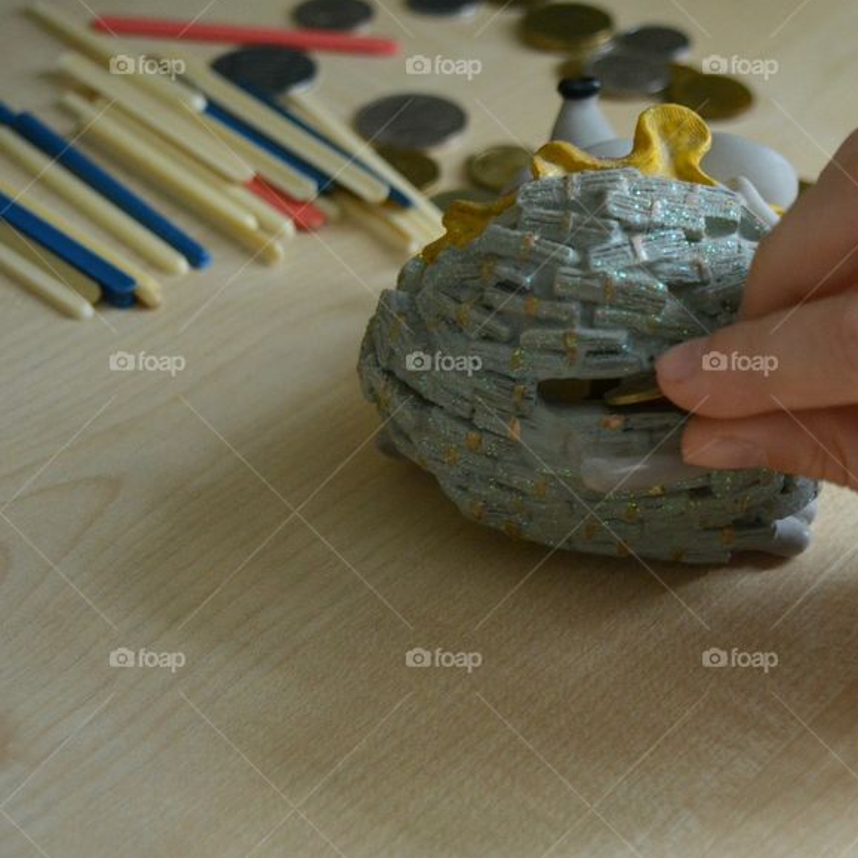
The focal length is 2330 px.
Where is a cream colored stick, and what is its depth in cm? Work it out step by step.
Position in the image: (172, 180)
Edges: (62, 100), (279, 257)
Size in the image = sqrt((279 - 62)**2 + (257 - 100)**2) = 268 px
Physical size ~ 5.7 cm
Depth = focal length * physical size / size in the image = 2330 * 5.7 / 268 = 49.6 cm
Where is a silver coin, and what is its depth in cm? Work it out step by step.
Position in the image: (409, 120)
Edges: (354, 123), (467, 120)
Size in the image = sqrt((467 - 354)**2 + (123 - 120)**2) = 113 px
Physical size ~ 2.5 cm
Depth = focal length * physical size / size in the image = 2330 * 2.5 / 113 = 51.5 cm
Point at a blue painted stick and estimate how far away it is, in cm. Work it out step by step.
Position in the image: (325, 141)
Edges: (233, 83), (412, 205)
Size in the image = sqrt((412 - 233)**2 + (205 - 83)**2) = 217 px
Physical size ~ 4.6 cm
Depth = focal length * physical size / size in the image = 2330 * 4.6 / 217 = 49.4 cm
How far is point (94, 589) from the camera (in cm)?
41.3
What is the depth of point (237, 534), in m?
0.423
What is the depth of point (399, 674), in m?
0.402
